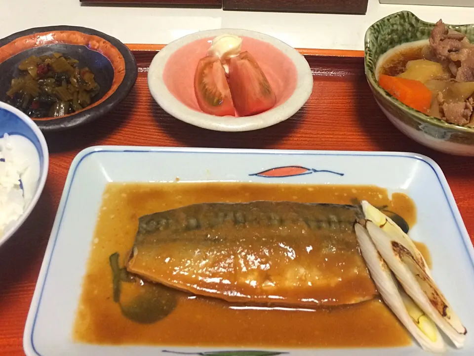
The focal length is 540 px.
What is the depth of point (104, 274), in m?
0.328
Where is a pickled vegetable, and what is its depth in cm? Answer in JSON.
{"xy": [52, 86], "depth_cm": 39.7}
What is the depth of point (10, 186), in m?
0.326
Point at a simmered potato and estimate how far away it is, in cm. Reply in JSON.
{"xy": [423, 70], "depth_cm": 39.8}
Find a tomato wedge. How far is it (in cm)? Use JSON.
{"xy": [249, 86], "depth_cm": 40.0}
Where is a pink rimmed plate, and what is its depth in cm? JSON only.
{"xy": [268, 58], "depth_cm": 43.5}
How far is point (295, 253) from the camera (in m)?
0.327
